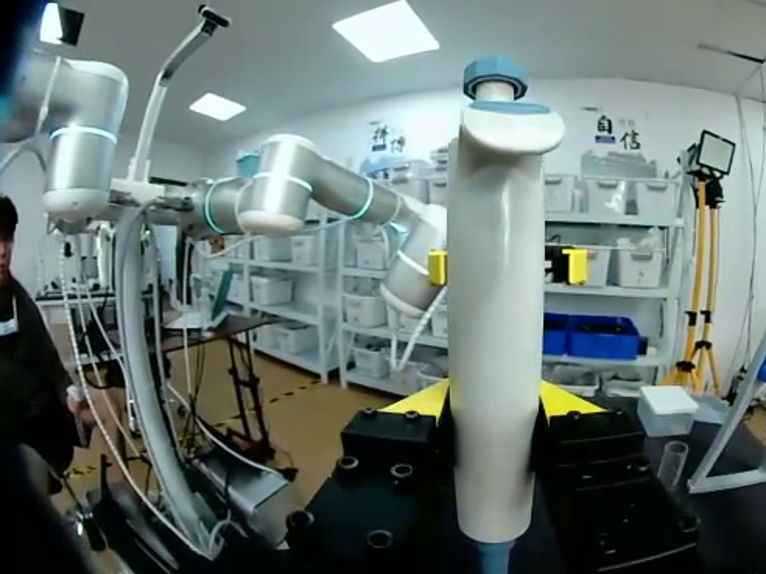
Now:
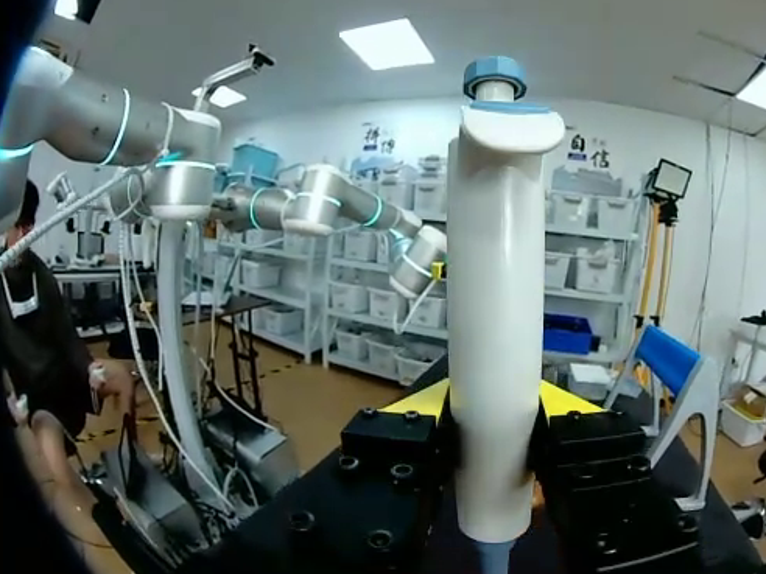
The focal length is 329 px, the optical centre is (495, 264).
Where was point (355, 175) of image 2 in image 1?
[365, 177]
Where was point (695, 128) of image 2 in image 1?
[725, 102]
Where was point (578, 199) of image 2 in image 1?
[614, 184]
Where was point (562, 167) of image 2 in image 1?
[591, 151]
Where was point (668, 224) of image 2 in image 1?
[713, 206]
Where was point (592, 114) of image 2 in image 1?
[616, 92]
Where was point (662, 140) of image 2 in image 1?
[693, 117]
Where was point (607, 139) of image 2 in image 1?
[636, 118]
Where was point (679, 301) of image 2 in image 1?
[728, 291]
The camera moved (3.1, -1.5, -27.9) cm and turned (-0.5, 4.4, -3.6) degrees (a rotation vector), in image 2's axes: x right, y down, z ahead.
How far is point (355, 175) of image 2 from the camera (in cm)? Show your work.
Match in image 1: (365, 177)
Lens distortion: too large to triangulate
Depth by eye ≈ 294.3 cm
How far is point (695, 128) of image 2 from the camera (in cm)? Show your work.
Match in image 1: (725, 102)
Lens distortion: too large to triangulate
Depth by eye ≈ 248.6 cm
